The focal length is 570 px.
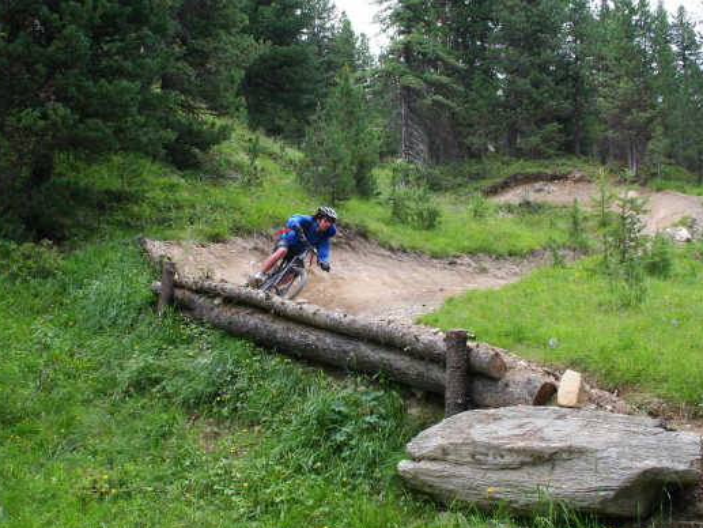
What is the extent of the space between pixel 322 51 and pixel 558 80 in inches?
628

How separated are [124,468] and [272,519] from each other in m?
1.51

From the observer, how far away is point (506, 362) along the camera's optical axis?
5.50 metres

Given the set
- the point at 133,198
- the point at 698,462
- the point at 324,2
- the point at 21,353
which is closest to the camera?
the point at 698,462

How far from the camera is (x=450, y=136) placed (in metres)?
37.2

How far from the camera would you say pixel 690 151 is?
1369 inches

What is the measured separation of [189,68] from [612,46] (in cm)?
2741

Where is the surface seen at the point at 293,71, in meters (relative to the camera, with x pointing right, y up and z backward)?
(-3.01, 9.85, -29.10)

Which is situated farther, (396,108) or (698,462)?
(396,108)

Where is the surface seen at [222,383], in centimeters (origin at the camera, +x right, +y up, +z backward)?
(-153, -141, -667)

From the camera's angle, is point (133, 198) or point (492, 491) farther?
point (133, 198)

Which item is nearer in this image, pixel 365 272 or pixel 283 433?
pixel 283 433

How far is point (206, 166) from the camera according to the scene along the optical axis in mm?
17503

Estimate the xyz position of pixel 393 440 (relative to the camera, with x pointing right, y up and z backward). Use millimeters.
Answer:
(395, -1660, -5358)

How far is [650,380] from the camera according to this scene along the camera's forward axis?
609 centimetres

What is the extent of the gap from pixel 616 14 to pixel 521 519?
120 ft

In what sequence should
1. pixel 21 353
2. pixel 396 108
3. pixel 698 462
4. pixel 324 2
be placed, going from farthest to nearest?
pixel 324 2, pixel 396 108, pixel 21 353, pixel 698 462

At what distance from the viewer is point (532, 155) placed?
37742 millimetres

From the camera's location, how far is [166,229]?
12.7 m

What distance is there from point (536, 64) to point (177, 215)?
30.4m

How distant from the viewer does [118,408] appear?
6295 millimetres

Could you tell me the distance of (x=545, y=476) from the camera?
4.18m

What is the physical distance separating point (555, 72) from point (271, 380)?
37613 millimetres
